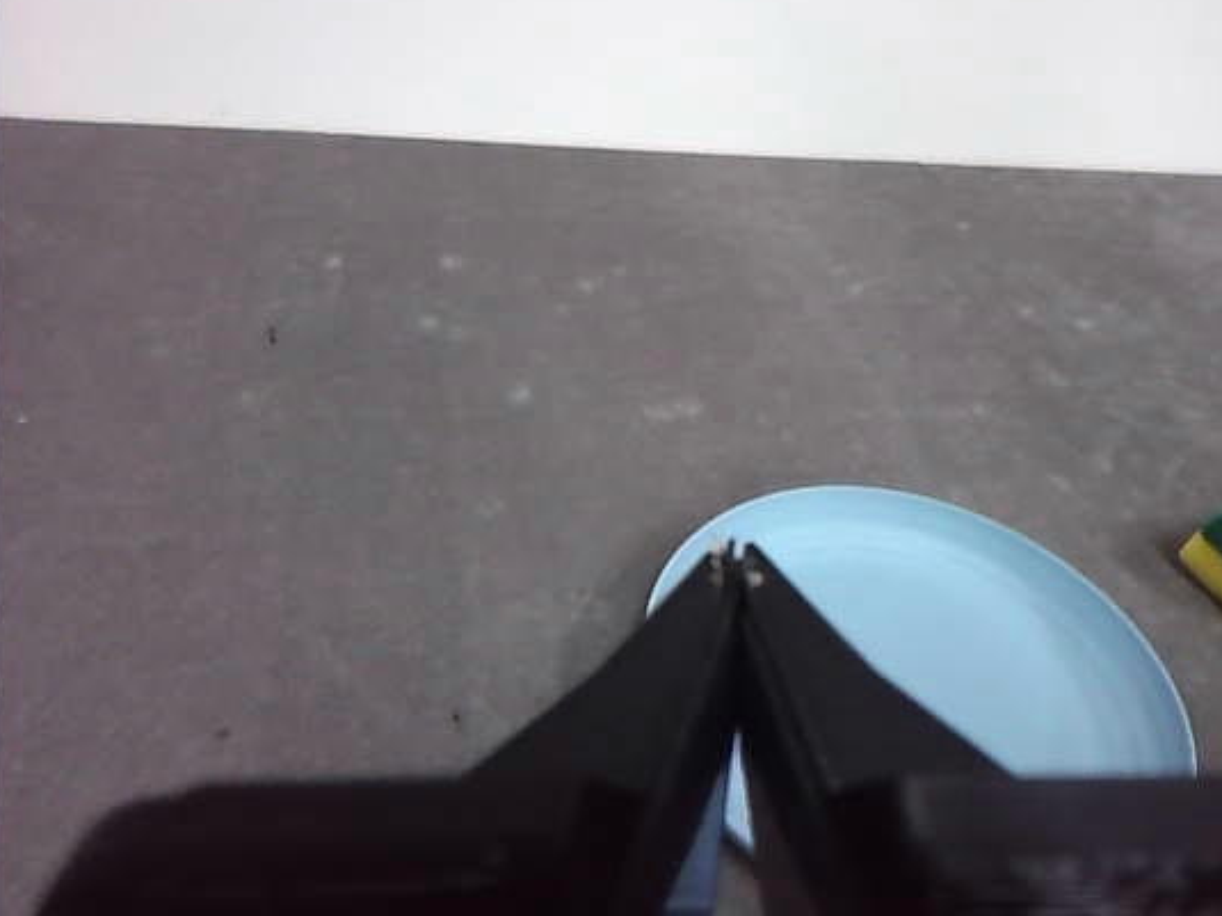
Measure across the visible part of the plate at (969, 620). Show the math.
Real size ≈ 19.6 cm
Edges: (710, 519), (1190, 727)
Apparent size = √((1190 − 710)² + (727 − 519)²) = 523 px
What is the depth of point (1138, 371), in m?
0.66
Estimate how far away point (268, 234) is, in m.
0.62
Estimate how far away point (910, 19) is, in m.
0.82
